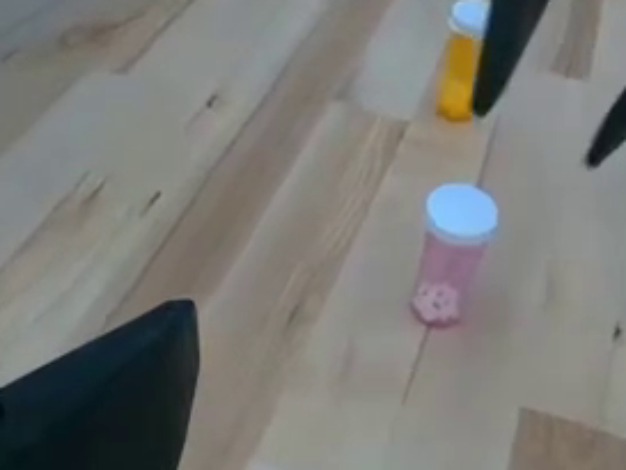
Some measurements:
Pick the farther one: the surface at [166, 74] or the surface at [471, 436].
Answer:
The surface at [166, 74].
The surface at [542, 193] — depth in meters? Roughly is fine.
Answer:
Around 0.36 meters.
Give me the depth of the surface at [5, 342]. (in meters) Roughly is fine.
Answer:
Around 0.30 meters.
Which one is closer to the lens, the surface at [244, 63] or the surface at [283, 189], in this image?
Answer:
The surface at [283, 189].
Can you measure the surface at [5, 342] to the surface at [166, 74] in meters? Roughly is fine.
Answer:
Around 0.18 meters.
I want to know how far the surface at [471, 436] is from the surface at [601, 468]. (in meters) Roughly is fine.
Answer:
Around 0.05 meters.
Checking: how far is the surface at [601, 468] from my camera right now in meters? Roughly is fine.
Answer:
Around 0.27 meters.
